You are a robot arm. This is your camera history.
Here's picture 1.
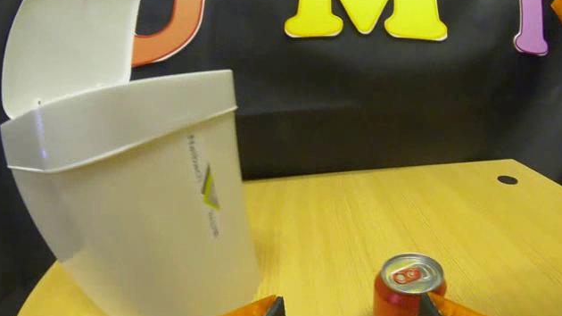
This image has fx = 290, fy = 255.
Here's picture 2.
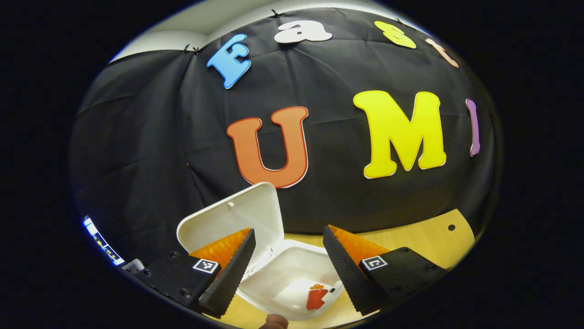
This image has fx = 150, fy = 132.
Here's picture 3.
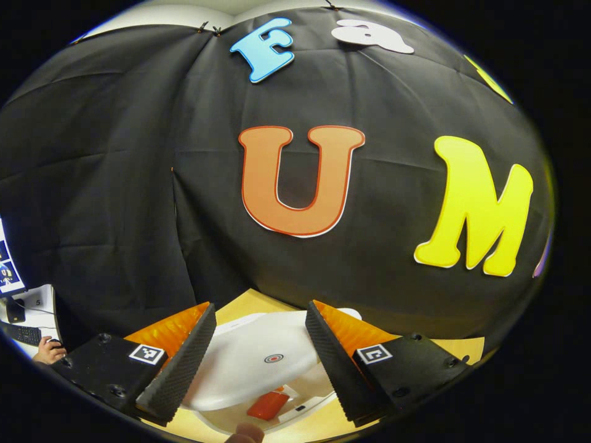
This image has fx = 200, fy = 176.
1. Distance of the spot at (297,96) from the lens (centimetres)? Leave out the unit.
38.0
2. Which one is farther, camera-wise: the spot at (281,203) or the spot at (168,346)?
spot at (281,203)
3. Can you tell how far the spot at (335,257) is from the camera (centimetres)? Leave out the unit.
42.8
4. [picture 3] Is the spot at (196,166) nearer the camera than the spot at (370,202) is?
No
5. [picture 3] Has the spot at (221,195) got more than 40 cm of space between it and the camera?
Yes
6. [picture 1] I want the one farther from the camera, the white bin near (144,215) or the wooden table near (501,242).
wooden table
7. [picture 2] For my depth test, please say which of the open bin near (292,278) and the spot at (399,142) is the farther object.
spot at (399,142)
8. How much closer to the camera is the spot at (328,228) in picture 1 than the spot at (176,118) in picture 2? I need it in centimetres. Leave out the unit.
8.2
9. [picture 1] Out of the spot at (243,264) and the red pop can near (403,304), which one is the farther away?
spot at (243,264)
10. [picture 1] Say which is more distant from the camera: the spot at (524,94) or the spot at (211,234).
spot at (524,94)
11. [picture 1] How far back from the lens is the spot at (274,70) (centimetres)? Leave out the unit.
52.9
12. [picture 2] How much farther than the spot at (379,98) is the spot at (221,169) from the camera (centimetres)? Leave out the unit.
22.4
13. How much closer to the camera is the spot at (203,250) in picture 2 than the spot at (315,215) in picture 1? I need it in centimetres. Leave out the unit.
38.8
